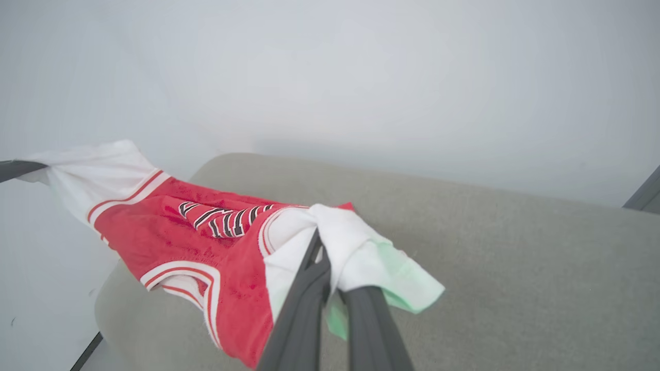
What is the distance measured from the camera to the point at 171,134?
1.02 meters

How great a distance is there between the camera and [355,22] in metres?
0.45

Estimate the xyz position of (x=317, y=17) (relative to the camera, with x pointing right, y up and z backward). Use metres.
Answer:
(-0.020, 0.308, -0.466)

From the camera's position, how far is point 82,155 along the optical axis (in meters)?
0.27

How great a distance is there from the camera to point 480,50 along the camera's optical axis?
398 mm

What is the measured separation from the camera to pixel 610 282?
297 mm

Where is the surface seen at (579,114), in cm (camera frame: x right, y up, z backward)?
(40.9, 11.3, -40.0)

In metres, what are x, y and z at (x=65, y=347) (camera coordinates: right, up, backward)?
(-0.930, -0.579, -0.843)

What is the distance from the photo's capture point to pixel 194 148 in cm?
109.0

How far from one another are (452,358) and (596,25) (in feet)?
1.52

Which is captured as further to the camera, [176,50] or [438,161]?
[176,50]

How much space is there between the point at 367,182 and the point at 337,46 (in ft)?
0.90

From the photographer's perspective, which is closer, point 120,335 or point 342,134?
point 120,335

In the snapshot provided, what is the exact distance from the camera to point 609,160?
16.86 inches

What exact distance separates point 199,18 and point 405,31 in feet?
1.55

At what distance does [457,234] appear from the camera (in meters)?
0.39

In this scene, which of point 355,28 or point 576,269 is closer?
point 576,269

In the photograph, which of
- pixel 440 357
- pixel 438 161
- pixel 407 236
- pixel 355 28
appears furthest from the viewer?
pixel 438 161

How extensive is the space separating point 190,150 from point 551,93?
116.9 cm

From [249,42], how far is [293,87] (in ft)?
0.44

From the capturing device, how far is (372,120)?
594 mm

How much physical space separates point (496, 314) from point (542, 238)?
0.14 metres

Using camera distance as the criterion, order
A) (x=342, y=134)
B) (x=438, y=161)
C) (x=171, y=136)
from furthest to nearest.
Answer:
1. (x=171, y=136)
2. (x=342, y=134)
3. (x=438, y=161)
